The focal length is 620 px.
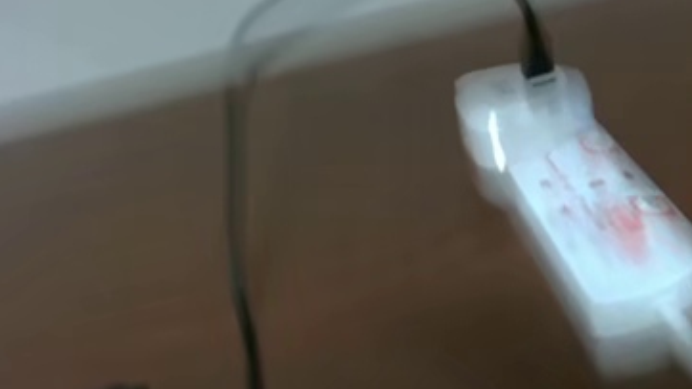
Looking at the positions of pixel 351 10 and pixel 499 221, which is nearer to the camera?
pixel 499 221

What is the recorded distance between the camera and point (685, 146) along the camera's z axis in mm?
328

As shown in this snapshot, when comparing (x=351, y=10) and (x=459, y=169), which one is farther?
(x=351, y=10)

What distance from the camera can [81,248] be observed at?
387 millimetres

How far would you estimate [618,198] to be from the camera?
27.0 cm

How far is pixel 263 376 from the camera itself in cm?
27.8

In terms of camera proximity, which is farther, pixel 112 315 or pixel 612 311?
pixel 112 315

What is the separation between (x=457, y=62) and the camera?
463 mm

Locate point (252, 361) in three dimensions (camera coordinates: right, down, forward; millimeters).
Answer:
(-41, 75, 286)

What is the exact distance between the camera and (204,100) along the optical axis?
505 millimetres

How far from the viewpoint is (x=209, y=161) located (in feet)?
1.414

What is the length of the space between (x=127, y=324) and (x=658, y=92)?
0.336 m

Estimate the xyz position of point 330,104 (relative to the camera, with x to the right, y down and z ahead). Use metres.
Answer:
(-0.009, -0.065, 0.454)

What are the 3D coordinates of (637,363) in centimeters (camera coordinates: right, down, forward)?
(11.6, 6.7, 23.3)

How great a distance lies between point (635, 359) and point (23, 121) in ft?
1.650

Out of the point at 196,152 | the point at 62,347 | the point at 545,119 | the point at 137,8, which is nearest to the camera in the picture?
the point at 545,119

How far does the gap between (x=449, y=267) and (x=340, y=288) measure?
0.054m

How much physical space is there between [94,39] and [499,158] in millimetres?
408

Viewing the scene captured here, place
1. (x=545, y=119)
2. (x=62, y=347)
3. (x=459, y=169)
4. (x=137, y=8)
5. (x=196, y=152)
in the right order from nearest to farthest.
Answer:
(x=545, y=119), (x=62, y=347), (x=459, y=169), (x=196, y=152), (x=137, y=8)

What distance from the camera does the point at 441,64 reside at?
0.469 m

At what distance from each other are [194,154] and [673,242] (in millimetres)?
314

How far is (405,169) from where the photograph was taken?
37.2 centimetres

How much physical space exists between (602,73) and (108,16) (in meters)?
0.411
